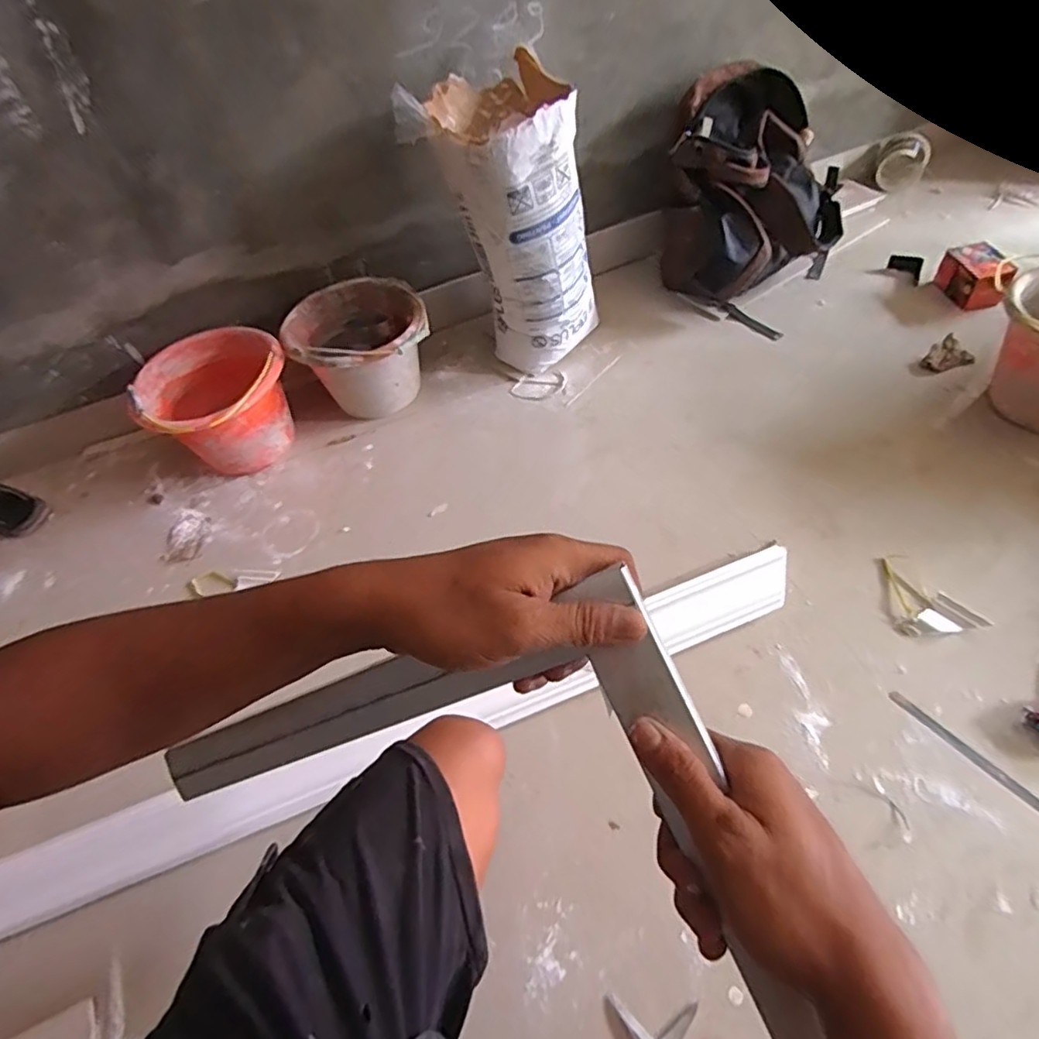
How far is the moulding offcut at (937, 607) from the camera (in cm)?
86.1
